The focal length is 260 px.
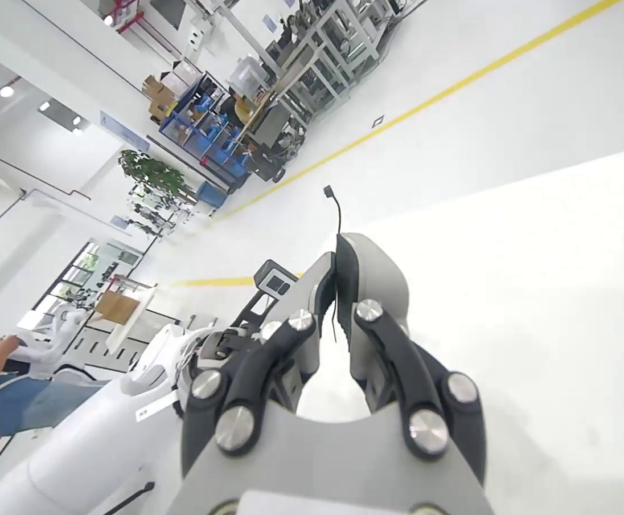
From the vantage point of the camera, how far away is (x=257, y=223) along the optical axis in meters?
3.373

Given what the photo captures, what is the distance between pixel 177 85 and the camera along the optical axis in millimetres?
4574

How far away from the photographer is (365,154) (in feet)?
7.217

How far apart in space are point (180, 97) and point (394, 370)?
18.683 feet

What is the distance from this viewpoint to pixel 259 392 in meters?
0.068

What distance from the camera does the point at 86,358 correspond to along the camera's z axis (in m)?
2.858

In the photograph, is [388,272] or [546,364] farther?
[546,364]

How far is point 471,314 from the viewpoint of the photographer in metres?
0.301

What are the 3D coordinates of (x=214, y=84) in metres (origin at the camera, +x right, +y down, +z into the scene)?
(-1.707, -3.110, 4.605)

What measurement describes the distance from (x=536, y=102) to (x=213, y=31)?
509.8 cm

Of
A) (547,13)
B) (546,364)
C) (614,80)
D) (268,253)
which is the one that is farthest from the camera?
(268,253)

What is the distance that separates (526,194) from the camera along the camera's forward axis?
319 millimetres

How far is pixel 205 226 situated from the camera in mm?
5535

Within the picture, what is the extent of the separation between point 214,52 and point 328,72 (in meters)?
2.449

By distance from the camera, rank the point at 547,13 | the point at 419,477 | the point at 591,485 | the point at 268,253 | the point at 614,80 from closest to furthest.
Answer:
1. the point at 419,477
2. the point at 591,485
3. the point at 614,80
4. the point at 547,13
5. the point at 268,253

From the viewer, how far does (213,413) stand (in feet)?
0.224

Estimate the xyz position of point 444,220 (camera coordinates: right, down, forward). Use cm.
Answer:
(22.3, -6.2, 40.2)

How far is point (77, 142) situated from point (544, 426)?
8045 mm

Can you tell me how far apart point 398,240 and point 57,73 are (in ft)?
19.722

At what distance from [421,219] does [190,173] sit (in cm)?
580.7

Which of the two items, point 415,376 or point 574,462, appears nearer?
point 415,376

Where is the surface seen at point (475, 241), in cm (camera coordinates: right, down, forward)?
(23.7, -2.3, 34.3)

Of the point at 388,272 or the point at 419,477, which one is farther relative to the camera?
the point at 388,272
